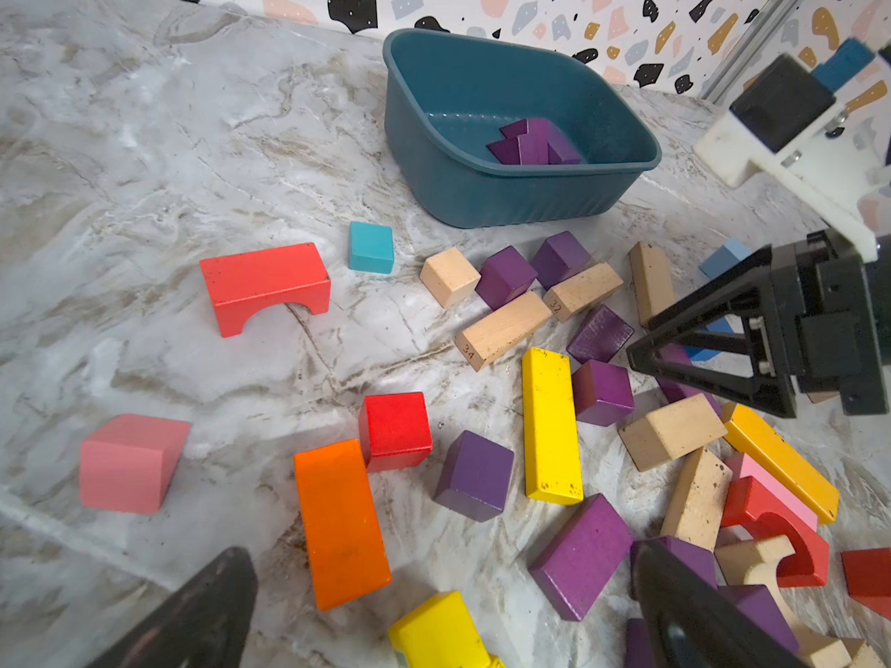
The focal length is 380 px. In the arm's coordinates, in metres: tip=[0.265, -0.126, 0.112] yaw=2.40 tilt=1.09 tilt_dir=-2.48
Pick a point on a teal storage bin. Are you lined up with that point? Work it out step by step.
Teal storage bin: at (465, 84)
Going straight down, the gripper lands at: (392, 581)
Offset right in the picture: about 0.036 m
Offset up in the picture: about 0.381 m
Picture right, in the arm's axes = (cos(yaw), sin(yaw)) = (cos(2.40), sin(2.40)) = (-0.737, 0.675)
Picture up, in the arm's axes = (-sin(yaw), cos(yaw)) = (-0.675, -0.737)
Move = offset right * picture right + offset up * picture up = 0.036 * (-0.737, 0.675) + 0.381 * (-0.675, -0.737) = (-0.284, -0.256) m
Target = tip + move = (0.265, -0.126) + (-0.284, -0.256) = (-0.019, -0.382) m
Distance to move = sqrt((-0.284)^2 + (-0.256)^2) = 0.382 m
Lined up (within 0.02 m)? 0.382 >= 0.02, so no
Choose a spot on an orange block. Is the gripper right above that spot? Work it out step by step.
Orange block: at (347, 559)
Going straight down, the gripper lands at: (392, 581)
Offset right in the picture: about -0.018 m
Offset up in the picture: about 0.006 m
Picture right, in the arm's axes = (cos(yaw), sin(yaw)) = (cos(2.40), sin(2.40)) = (-0.737, 0.675)
Picture up, in the arm's axes = (-sin(yaw), cos(yaw)) = (-0.675, -0.737)
Move = offset right * picture right + offset up * picture up = -0.018 * (-0.737, 0.675) + 0.006 * (-0.675, -0.737) = (0.009, -0.017) m
Target = tip + move = (0.265, -0.126) + (0.009, -0.017) = (0.274, -0.143) m
Distance to move = sqrt(0.009^2 + (-0.017)^2) = 0.019 m
Lined up (within 0.02 m)? 0.019 < 0.02, so yes
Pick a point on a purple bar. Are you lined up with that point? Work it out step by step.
Purple bar: at (574, 569)
Going straight down, the gripper lands at: (392, 581)
Offset right in the picture: about 0.095 m
Offset up in the picture: about 0.009 m
Picture right, in the arm's axes = (cos(yaw), sin(yaw)) = (cos(2.40), sin(2.40)) = (-0.737, 0.675)
Picture up, in the arm's axes = (-sin(yaw), cos(yaw)) = (-0.675, -0.737)
Move = offset right * picture right + offset up * picture up = 0.095 * (-0.737, 0.675) + 0.009 * (-0.675, -0.737) = (-0.076, 0.057) m
Target = tip + move = (0.265, -0.126) + (-0.076, 0.057) = (0.189, -0.069) m
Distance to move = sqrt((-0.076)^2 + 0.057^2) = 0.095 m
Lined up (within 0.02 m)? 0.095 >= 0.02, so no
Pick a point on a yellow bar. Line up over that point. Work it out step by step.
Yellow bar: at (552, 451)
Going straight down, the gripper lands at: (392, 581)
Offset right in the picture: about 0.089 m
Offset up in the picture: about 0.063 m
Picture right, in the arm's axes = (cos(yaw), sin(yaw)) = (cos(2.40), sin(2.40)) = (-0.737, 0.675)
Picture up, in the arm's axes = (-sin(yaw), cos(yaw)) = (-0.675, -0.737)
Move = offset right * picture right + offset up * picture up = 0.089 * (-0.737, 0.675) + 0.063 * (-0.675, -0.737) = (-0.108, 0.014) m
Target = tip + move = (0.265, -0.126) + (-0.108, 0.014) = (0.157, -0.112) m
Distance to move = sqrt((-0.108)^2 + 0.014^2) = 0.109 m
Already lined up (within 0.02 m)? 0.109 >= 0.02, so no
